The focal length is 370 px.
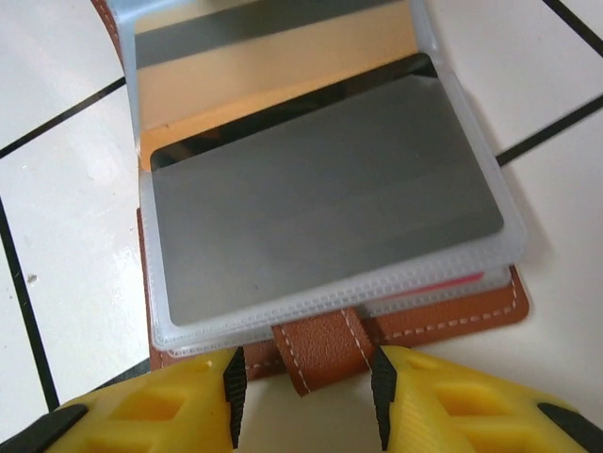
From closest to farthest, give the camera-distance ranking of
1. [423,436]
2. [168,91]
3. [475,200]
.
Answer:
1. [423,436]
2. [475,200]
3. [168,91]

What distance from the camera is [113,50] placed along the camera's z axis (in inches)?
5.79

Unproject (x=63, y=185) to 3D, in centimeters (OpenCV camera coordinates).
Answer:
(-8.6, -1.6, 13.4)

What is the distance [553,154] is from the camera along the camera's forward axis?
0.11 m

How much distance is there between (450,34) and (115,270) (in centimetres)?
13.7

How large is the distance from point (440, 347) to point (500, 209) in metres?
0.04

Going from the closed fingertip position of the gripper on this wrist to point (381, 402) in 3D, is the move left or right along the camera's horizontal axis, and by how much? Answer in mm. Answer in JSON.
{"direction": "right", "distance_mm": 17}

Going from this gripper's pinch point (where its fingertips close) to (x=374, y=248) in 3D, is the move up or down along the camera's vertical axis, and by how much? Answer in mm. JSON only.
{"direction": "up", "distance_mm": 30}

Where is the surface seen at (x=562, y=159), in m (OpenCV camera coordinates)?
(0.076, -0.020, 0.107)

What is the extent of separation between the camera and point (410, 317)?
0.334 ft

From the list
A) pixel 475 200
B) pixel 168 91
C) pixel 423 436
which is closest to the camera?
pixel 423 436

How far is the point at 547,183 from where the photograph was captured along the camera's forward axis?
0.11m

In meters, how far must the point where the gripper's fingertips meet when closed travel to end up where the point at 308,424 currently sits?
0.02

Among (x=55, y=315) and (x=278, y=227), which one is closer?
(x=278, y=227)

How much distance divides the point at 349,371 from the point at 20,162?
0.14 metres

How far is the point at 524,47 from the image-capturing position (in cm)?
11.8

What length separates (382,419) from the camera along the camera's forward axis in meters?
0.09

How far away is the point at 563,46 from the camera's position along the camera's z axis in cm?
11.6

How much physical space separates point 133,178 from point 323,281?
80mm

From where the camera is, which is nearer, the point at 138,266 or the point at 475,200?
the point at 475,200

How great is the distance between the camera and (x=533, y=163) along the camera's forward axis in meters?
0.11

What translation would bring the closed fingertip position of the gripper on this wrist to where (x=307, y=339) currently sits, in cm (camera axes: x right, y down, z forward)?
(0.0, -0.7, 0.1)

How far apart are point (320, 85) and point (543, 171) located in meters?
0.07

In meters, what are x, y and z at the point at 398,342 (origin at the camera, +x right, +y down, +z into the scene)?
(0.026, 0.030, 0.101)

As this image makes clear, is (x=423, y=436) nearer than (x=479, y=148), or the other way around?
(x=423, y=436)

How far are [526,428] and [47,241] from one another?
0.478 ft

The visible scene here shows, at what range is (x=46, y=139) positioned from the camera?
141mm
